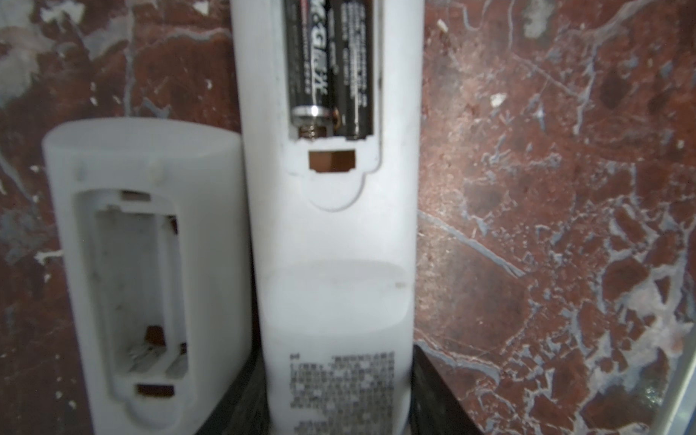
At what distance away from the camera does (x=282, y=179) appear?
6.4cm

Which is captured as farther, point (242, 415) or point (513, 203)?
point (513, 203)

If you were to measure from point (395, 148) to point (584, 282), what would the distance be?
0.092 meters

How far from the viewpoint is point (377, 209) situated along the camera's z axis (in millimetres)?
67

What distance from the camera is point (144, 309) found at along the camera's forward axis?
7.8 cm

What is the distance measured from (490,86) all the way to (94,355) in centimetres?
14.2

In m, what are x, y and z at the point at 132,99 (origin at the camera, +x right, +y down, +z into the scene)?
(-0.068, -0.035, 0.078)

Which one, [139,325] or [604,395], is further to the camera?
[604,395]

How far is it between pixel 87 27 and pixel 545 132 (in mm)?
147

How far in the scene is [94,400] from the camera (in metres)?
0.076

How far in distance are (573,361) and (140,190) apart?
15.8cm

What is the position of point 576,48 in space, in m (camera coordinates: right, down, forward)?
(0.072, -0.050, 0.081)

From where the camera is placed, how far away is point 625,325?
0.335 ft

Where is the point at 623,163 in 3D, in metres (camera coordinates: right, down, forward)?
(0.094, -0.018, 0.089)

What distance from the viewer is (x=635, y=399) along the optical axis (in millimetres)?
109

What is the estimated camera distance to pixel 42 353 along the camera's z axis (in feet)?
0.305

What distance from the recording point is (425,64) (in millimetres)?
80

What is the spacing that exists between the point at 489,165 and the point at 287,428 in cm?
10.1

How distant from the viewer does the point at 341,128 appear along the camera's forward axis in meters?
0.063

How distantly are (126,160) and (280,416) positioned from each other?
0.255ft

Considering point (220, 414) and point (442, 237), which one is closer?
point (220, 414)
